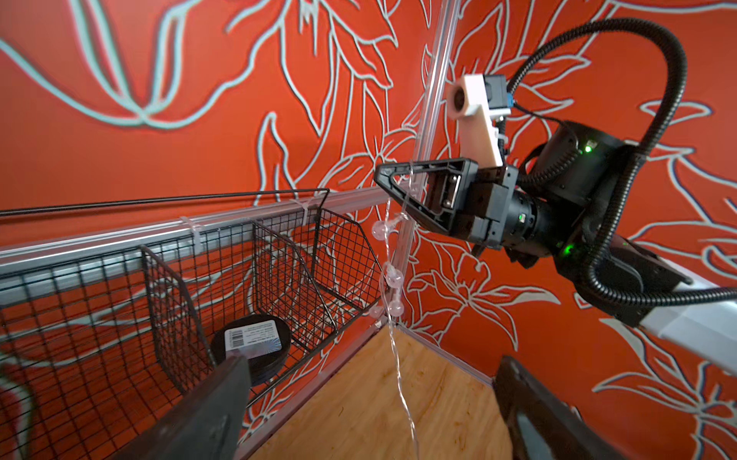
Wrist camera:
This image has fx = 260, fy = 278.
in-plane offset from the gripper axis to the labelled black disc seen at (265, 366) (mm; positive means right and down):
(-109, 152)
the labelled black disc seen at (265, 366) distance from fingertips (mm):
217
